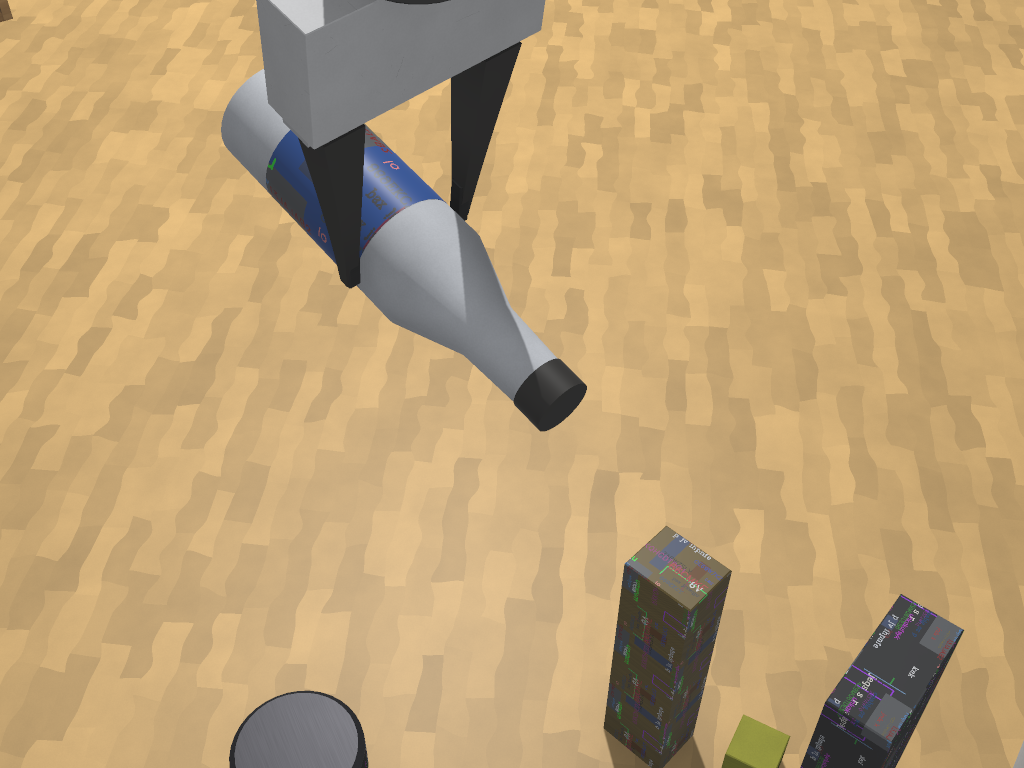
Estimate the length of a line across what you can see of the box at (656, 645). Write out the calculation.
Physical size ~ 5.8 cm
Opposite edges: (615, 636), (710, 658)
Size in the image = sqrt((710 - 615)**2 + (658 - 636)**2) = 98 px
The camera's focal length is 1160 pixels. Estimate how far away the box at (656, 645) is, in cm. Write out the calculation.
Depth = focal length * physical size / size in the image = 1160 * 5.8 / 98 = 68.7 cm
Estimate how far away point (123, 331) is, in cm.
105.6
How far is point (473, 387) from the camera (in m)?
1.009
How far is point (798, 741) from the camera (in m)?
0.771
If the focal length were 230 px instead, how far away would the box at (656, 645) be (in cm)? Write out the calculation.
Depth = focal length * physical size / size in the image = 230 * 5.8 / 98 = 13.6 cm
